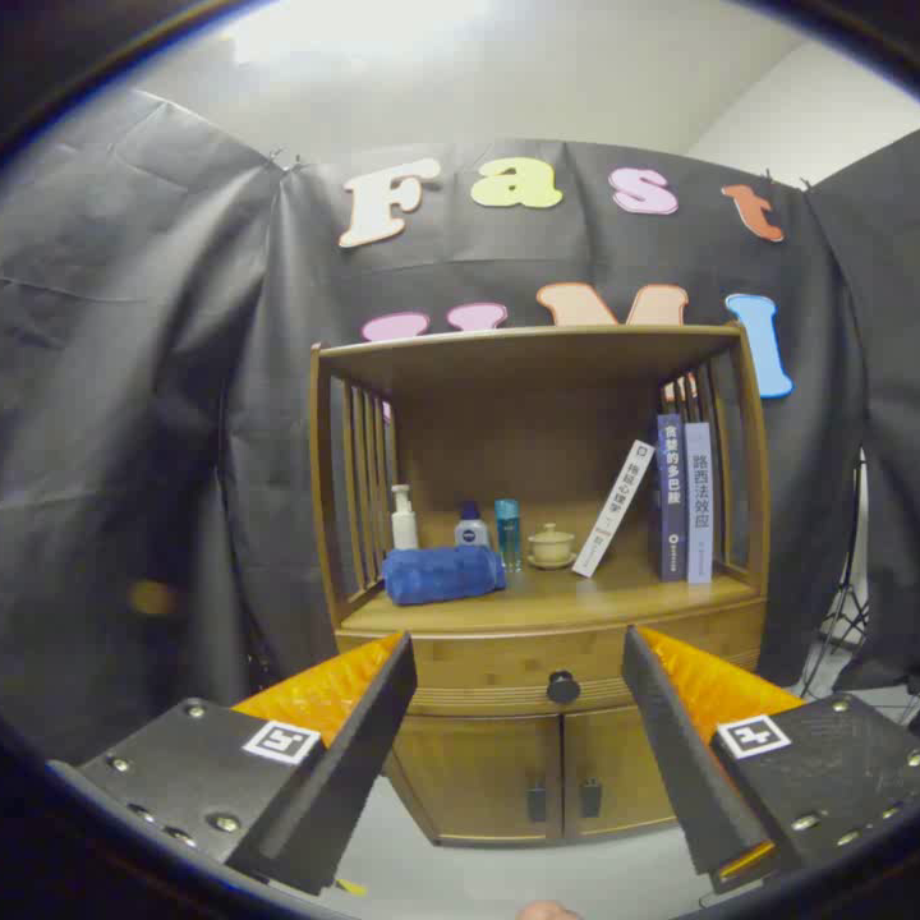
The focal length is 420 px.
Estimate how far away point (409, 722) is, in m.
0.441
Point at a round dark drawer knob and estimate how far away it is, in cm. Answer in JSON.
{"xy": [562, 688], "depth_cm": 42.0}
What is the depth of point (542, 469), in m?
0.812
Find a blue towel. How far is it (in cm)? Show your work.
Pixel: (444, 573)
Endpoints: (384, 578), (504, 570)
Size in the image = sqrt((504 - 384)^2 + (578 - 570)^2) = 120 px
Actual size: about 17.2 cm
Depth = focal length * actual size / size in the image = 420 * 17.2 / 120 = 60.2 cm
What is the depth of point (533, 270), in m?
0.821
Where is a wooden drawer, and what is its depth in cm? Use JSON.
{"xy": [483, 672], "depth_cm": 44.3}
